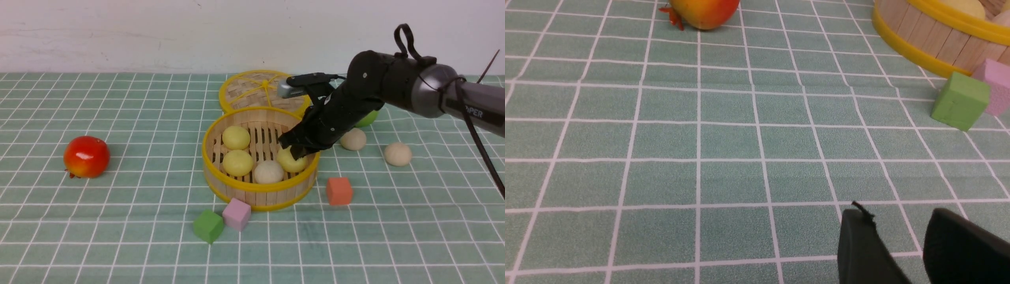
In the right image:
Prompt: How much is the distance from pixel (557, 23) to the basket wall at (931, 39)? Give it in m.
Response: 0.369 metres

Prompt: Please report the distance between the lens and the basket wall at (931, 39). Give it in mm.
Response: 365 millimetres

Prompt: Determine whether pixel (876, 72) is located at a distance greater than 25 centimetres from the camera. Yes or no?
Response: yes

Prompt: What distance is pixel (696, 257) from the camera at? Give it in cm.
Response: 20.7 centimetres

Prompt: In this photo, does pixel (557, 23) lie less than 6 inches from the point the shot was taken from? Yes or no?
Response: no

